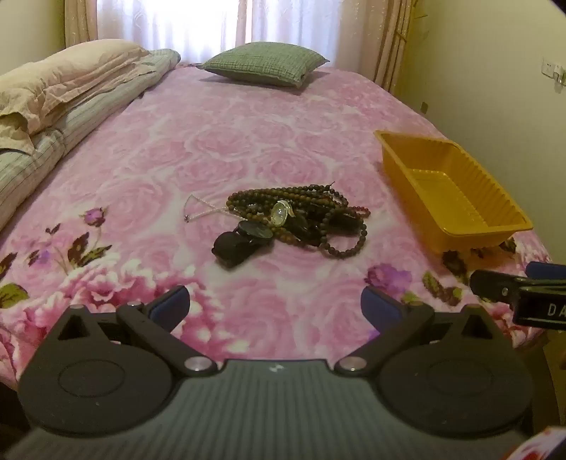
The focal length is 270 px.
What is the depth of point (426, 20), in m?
1.377
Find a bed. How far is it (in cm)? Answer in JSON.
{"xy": [248, 142], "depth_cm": 49.7}
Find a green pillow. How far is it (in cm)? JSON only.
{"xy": [265, 64], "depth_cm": 81.5}
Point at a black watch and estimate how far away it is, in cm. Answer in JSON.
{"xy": [248, 237], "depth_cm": 27.6}
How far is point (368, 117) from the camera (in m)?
0.680
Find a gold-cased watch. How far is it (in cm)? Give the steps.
Position in the image: (280, 213)
Opposite edges: (270, 222), (290, 204)
Span in pixels = √((290 − 270)² + (222 − 204)²) = 27 px
Actual span ≈ 3.3 cm
Depth = focal length × actual span ÷ span in pixels = 270 × 3.3 ÷ 27 = 33.0 cm
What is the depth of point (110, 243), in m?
0.274
